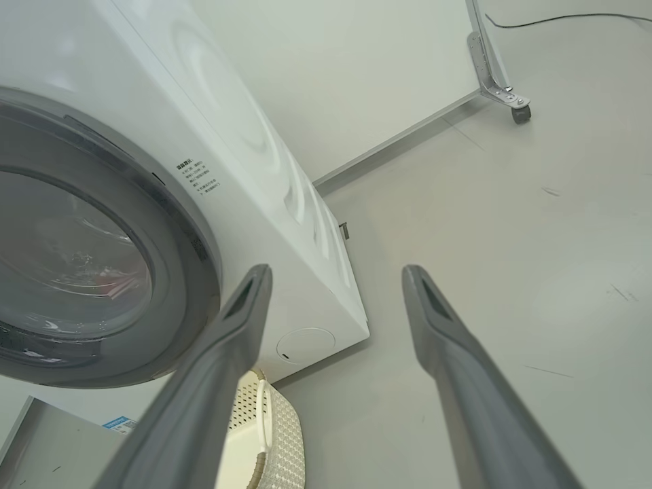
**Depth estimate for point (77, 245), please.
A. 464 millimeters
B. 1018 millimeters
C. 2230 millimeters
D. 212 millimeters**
A.

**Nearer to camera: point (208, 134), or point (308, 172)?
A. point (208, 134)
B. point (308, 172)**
A.

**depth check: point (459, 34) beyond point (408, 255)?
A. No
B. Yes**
B.

